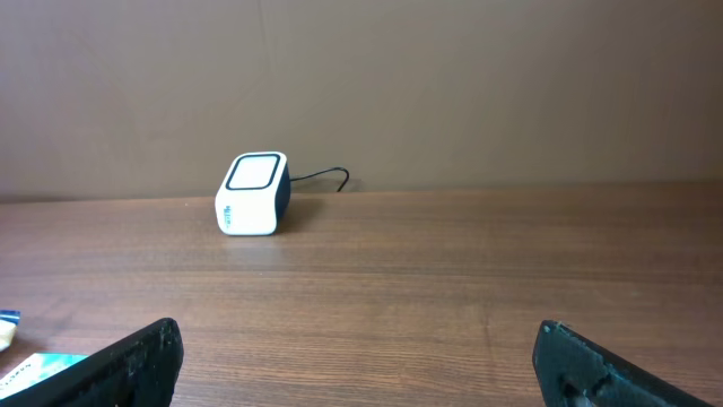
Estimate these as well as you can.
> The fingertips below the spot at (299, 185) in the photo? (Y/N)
Y.
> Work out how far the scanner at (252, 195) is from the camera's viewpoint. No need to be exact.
About 510 mm from the camera.
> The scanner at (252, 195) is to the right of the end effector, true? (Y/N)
N
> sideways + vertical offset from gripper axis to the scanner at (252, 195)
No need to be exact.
Go 150 mm left and 131 mm down.
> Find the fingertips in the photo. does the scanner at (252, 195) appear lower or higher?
The scanner at (252, 195) is higher in the photo.
